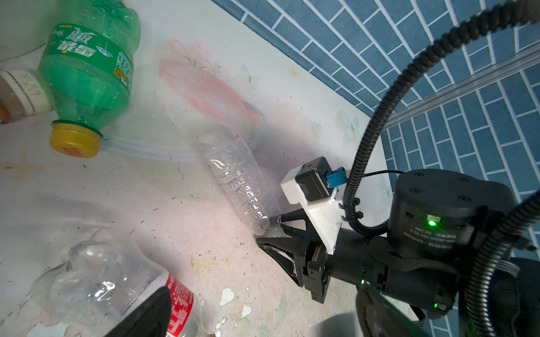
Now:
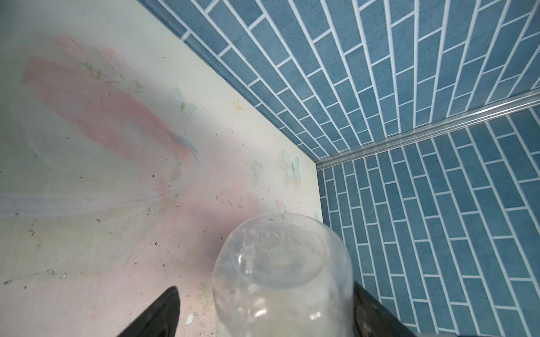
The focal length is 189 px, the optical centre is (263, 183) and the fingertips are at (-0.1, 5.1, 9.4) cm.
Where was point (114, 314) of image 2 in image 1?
[227, 229]
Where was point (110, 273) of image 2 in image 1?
[221, 202]
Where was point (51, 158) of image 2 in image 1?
[180, 124]
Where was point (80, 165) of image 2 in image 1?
[195, 128]
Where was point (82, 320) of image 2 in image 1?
[211, 228]
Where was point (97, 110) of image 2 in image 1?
[197, 89]
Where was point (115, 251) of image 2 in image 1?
[222, 188]
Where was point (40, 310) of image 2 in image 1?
[189, 217]
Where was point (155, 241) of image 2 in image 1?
[245, 184]
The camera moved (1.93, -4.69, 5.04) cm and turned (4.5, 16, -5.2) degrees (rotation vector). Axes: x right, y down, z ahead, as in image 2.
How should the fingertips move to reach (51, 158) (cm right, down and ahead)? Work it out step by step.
In image 1: (180, 124)
Lens distortion: small
Without the rotation = (180, 124) rotated by (-4.5, -16, 5.2) degrees = (116, 120)
Parallax in x = 116 - 51 = 65 px
Pixels from centre = 116 - 263 = -147 px
Depth = (focal length * move right - pixels from centre * move ahead) / parallax = (189 * 1.93 - (-147) * 5.04) / 65 = (364.77 - (-740.88)) / 65 = 1105.65 / 65 = 17.0 cm
Right of the camera = (x - centre x) * depth / focal length = (51 - 263) * 17.0 / 189 = -19.1 cm
Down from the camera = (y - centre y) * depth / focal length = (158 - 183) * 17.0 / 189 = -2.2 cm
From the fingertips = (right, down, depth) - fingertips = (-19.1, -2.2, 17.0) - (-0.1, 5.1, 9.4) = (-19.0, -7.3, 7.6) cm
Between the fingers? no
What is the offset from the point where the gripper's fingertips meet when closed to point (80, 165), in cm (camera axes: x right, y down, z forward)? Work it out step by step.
In image 1: (195, 128)
Lens distortion: small
Without the rotation = (195, 128) rotated by (-4.5, -16, 5.2) degrees = (135, 128)
Parallax in x = 135 - 80 = 55 px
Pixels from centre = 135 - 263 = -128 px
Depth = (focal length * move right - pixels from centre * move ahead) / parallax = (189 * 1.93 - (-128) * 5.04) / 55 = (364.77 - (-645.12)) / 55 = 1009.89 / 55 = 18.4 cm
Right of the camera = (x - centre x) * depth / focal length = (80 - 263) * 18.4 / 189 = -17.8 cm
Down from the camera = (y - centre y) * depth / focal length = (165 - 183) * 18.4 / 189 = -1.8 cm
From the fingertips = (right, down, depth) - fingertips = (-17.8, -1.8, 18.4) - (-0.1, 5.1, 9.4) = (-17.7, -6.9, 9.0) cm
Between the fingers? no
